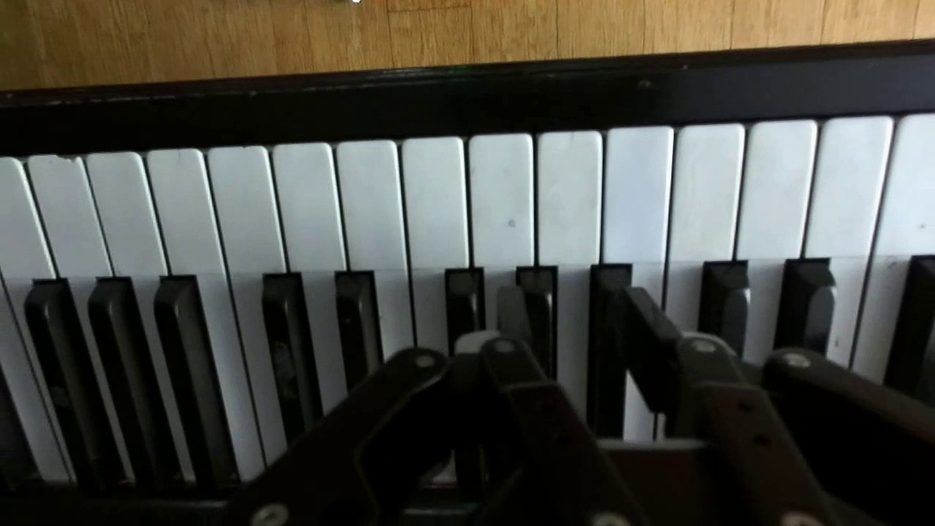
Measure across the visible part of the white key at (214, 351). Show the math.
Actual size ≈ 14.2 cm
Edge pixels: (172, 150), (241, 479)
Size in the image = √((241 - 172)² + (479 - 150)²) = 336 px
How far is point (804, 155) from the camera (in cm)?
18.0
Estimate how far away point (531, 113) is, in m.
0.196
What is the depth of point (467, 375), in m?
0.124
